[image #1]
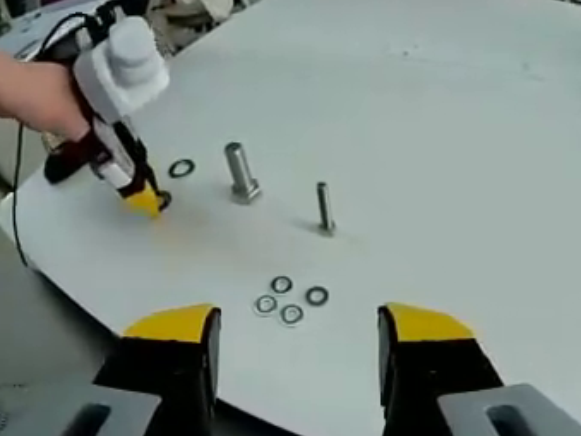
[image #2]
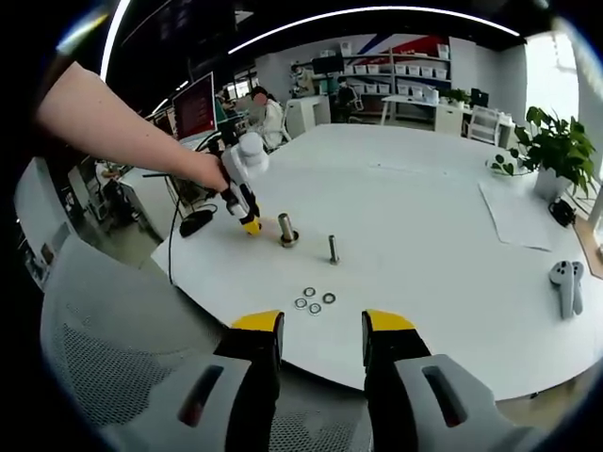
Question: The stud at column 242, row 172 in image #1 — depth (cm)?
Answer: 36.5 centimetres.

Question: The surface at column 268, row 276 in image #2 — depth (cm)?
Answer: 33.7 centimetres.

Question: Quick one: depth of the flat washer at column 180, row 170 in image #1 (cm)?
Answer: 44.4 centimetres.

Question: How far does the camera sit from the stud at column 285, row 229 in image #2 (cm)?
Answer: 36.3 centimetres.

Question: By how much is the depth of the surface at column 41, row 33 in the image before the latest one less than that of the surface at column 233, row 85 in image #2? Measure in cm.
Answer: 410.9 centimetres.

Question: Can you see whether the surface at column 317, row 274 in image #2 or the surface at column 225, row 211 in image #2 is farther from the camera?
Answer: The surface at column 225, row 211 in image #2.

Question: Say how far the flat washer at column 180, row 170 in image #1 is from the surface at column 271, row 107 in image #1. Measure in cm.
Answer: 16.8 centimetres.

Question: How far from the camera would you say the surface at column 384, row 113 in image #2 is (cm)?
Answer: 277.7 centimetres.

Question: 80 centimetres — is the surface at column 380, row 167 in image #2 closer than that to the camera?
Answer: Yes.

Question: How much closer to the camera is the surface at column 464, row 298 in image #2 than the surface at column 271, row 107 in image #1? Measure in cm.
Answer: 28.0 centimetres.

